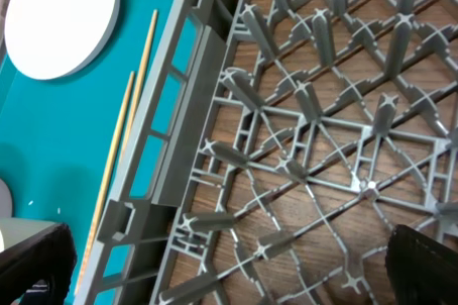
<question>How far forward, along the gripper's axis, is the rack near [364, 93] from the tips of the jaws, in metres?</question>
<answer>0.188 meters.</answer>
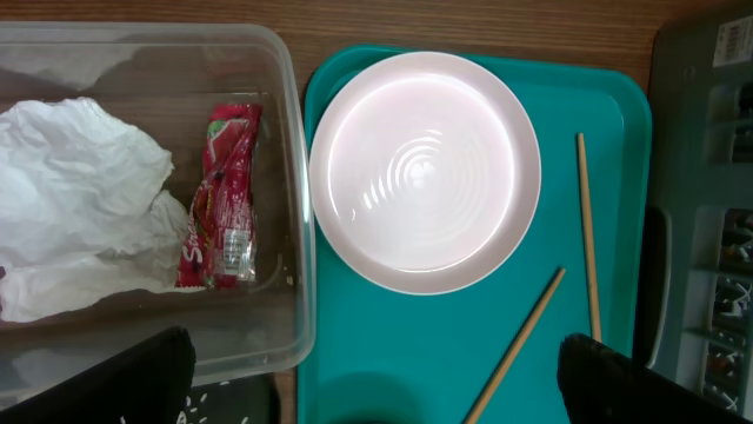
<question>How far forward, along the gripper's axis, is the red wrapper near [224, 193] from the tips of the jaws, in metres?</question>
<answer>0.174 meters.</answer>
